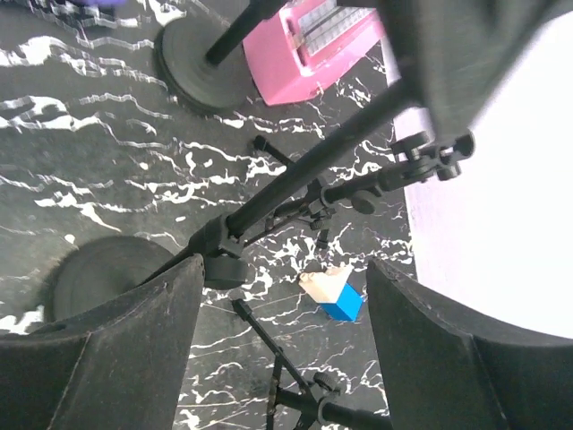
Hey, is the blue-and-white block located at (333, 297) within 22 centimetres of your fingertips right now? Return a boolean. Answer: false
Straight-line distance, gripper fingertips to the pink microphone located at (313, 40)? Answer: 32.2 centimetres
